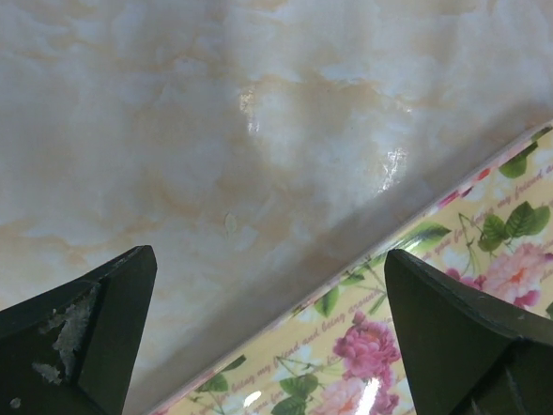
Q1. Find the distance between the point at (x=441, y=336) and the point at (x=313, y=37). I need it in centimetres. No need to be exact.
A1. Around 11 cm, point to point.

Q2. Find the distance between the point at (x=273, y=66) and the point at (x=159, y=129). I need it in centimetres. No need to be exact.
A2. Around 5 cm, point to point.

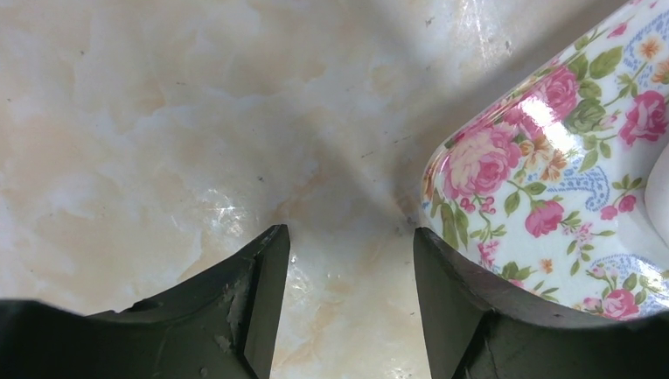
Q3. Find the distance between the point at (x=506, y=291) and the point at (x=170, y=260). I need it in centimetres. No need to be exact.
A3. Around 13 cm, point to point.

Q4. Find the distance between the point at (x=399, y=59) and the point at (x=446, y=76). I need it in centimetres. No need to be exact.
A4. Around 2 cm, point to point.

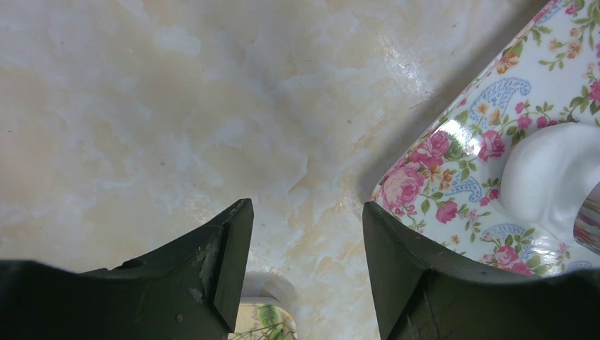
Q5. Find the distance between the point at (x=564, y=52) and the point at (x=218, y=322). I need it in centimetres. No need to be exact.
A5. Around 24 cm, point to point.

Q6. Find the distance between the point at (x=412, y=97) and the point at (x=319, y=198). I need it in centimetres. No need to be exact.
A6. Around 9 cm, point to point.

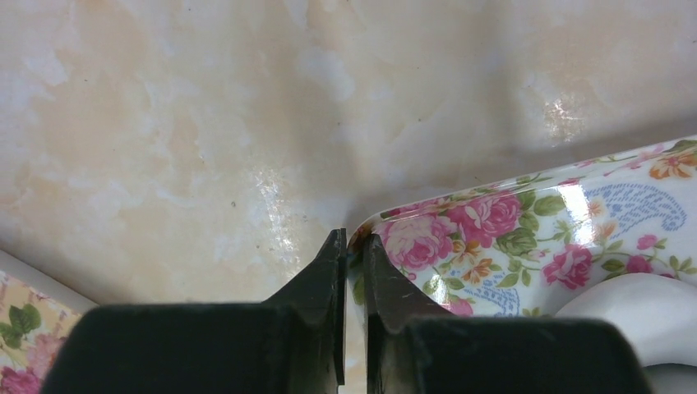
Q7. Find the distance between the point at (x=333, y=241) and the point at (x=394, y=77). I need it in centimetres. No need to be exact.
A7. Around 7 cm, point to point.

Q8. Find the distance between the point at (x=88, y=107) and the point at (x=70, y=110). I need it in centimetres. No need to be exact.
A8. Around 1 cm, point to point.

